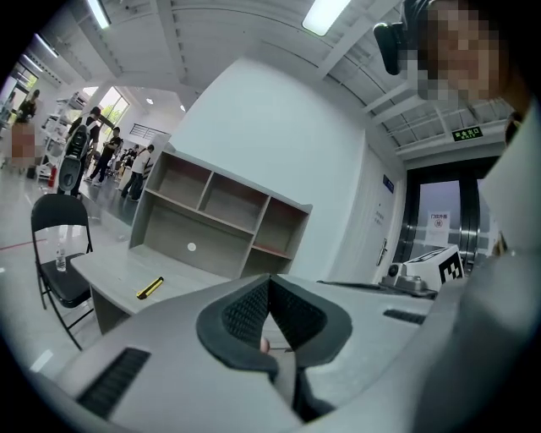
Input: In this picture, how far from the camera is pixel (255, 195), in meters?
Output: 0.760 meters
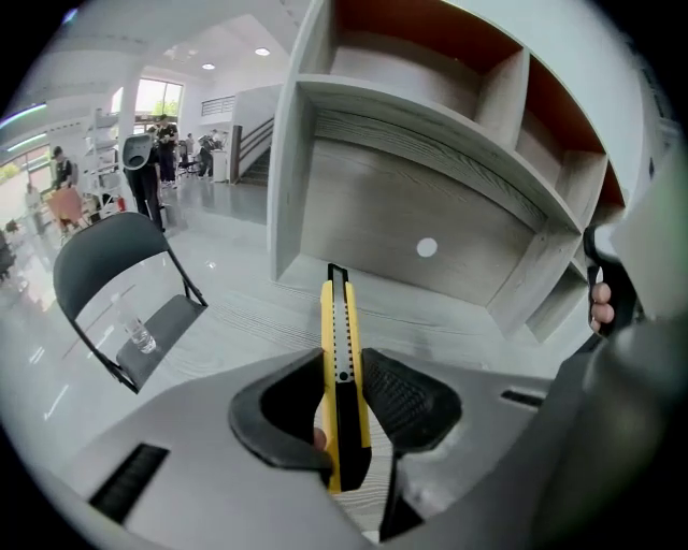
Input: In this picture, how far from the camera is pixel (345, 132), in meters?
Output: 0.243 meters
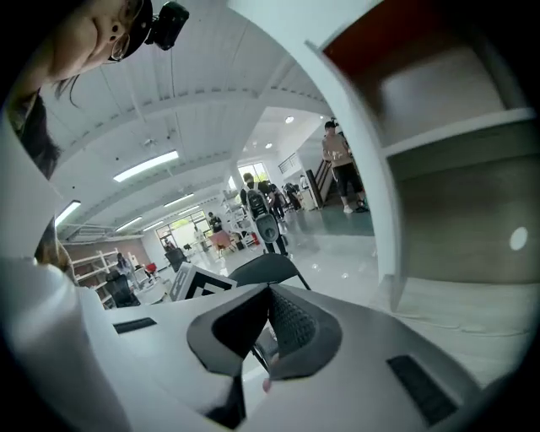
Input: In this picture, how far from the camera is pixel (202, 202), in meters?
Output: 3.903 meters
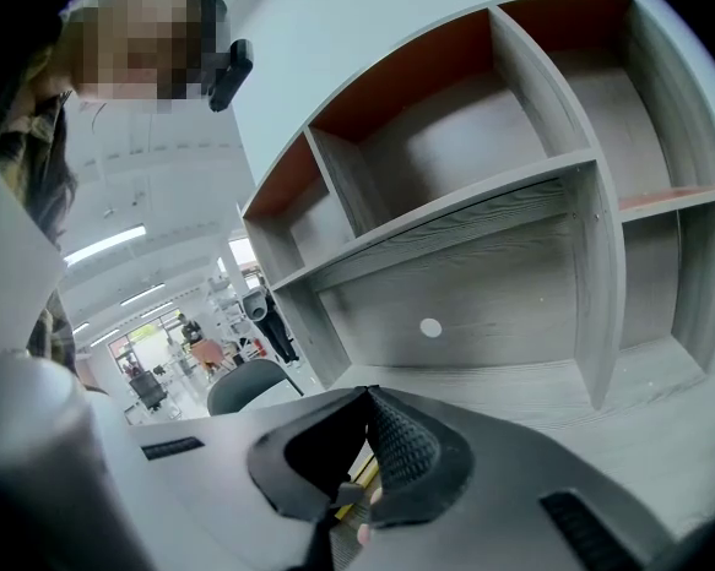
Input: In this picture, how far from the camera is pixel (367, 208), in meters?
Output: 0.306 meters
